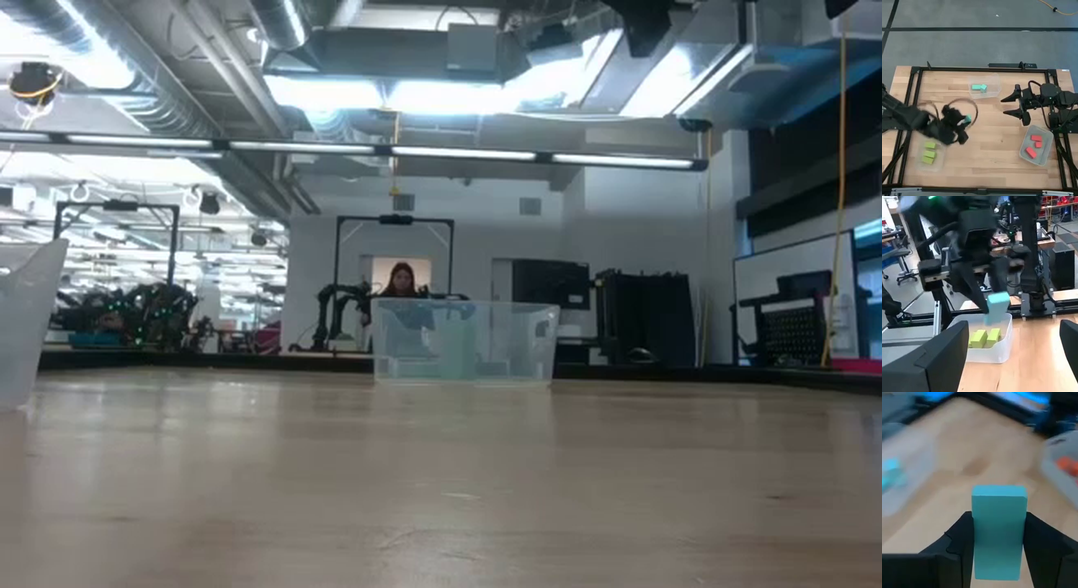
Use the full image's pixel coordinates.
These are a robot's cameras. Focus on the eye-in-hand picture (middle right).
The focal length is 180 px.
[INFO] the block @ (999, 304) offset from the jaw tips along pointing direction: 5.8 inches
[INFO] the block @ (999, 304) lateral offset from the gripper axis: Left: 0.5 inches
